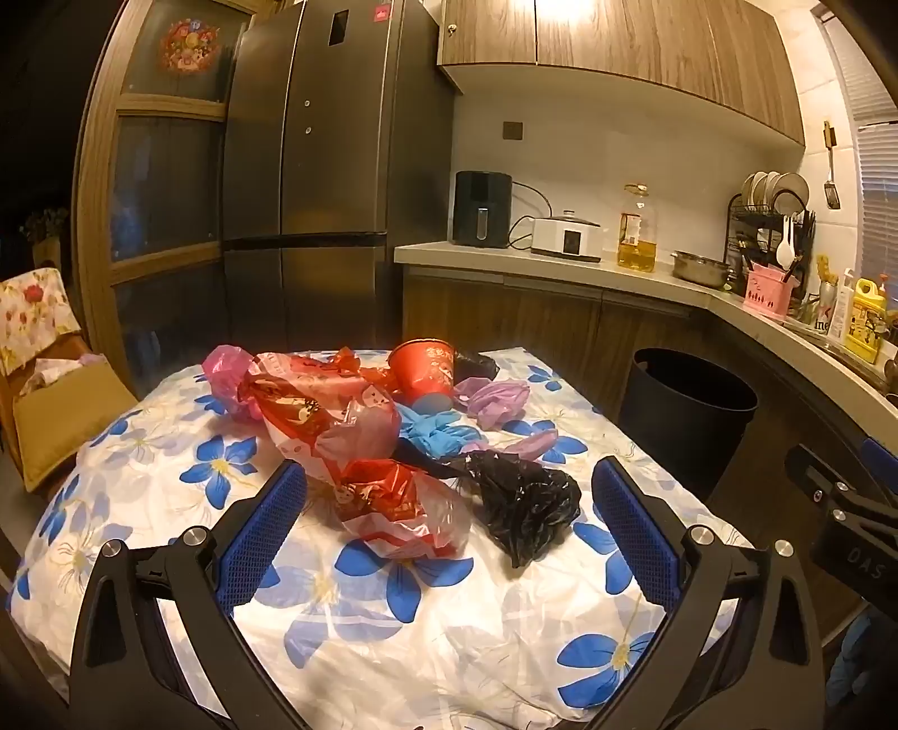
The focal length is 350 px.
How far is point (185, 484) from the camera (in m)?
0.250
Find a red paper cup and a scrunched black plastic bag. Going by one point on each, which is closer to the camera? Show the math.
Red paper cup: at (419, 363), depth ≈ 40.8 cm
Scrunched black plastic bag: at (531, 503), depth ≈ 23.1 cm
Comparison: 23.1 < 40.8
Answer: scrunched black plastic bag
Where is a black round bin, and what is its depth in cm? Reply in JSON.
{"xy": [687, 411], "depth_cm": 35.2}
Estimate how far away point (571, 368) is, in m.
1.014
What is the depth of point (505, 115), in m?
1.218
